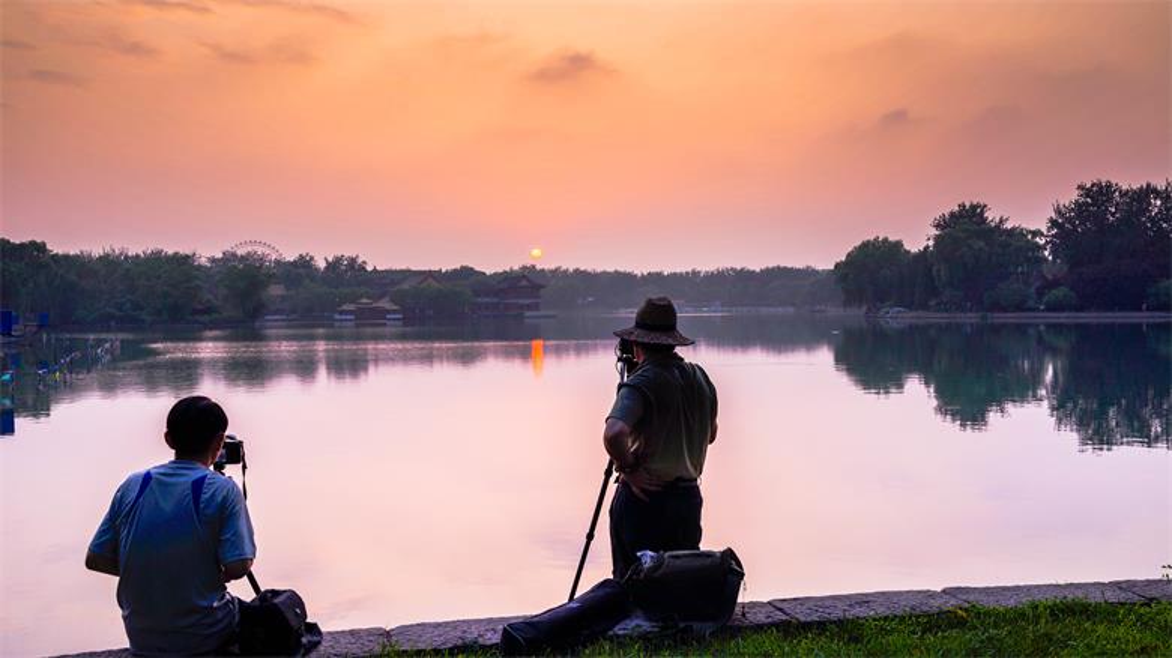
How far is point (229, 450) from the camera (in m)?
3.330
